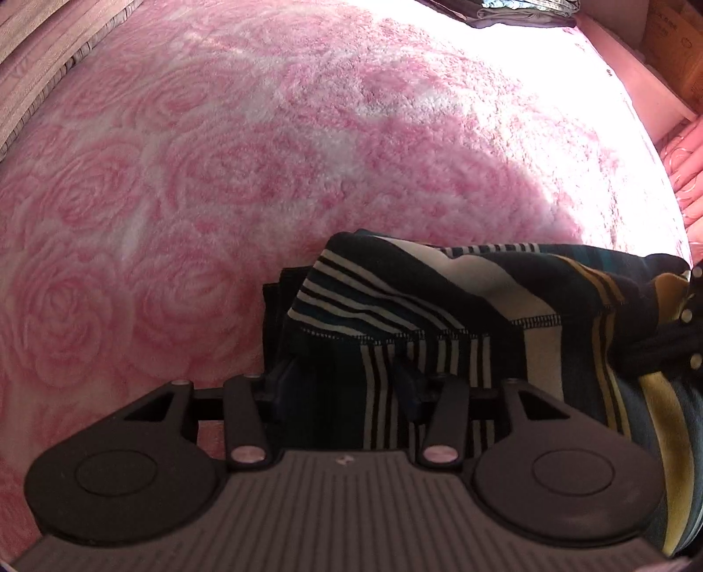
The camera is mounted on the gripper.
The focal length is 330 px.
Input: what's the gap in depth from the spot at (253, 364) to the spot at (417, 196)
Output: 0.039 metres
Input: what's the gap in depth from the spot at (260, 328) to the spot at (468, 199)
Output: 0.037 metres
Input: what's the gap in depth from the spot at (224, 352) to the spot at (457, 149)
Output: 0.055 metres
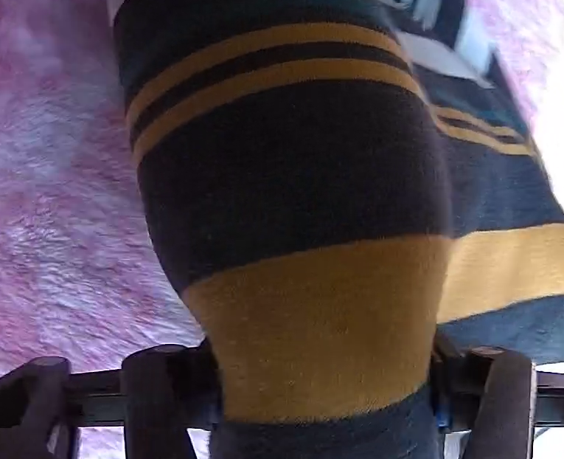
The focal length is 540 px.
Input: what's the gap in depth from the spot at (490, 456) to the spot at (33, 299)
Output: 0.108 metres
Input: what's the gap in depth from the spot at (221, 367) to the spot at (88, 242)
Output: 0.090 metres
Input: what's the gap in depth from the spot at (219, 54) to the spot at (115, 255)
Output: 0.082 metres
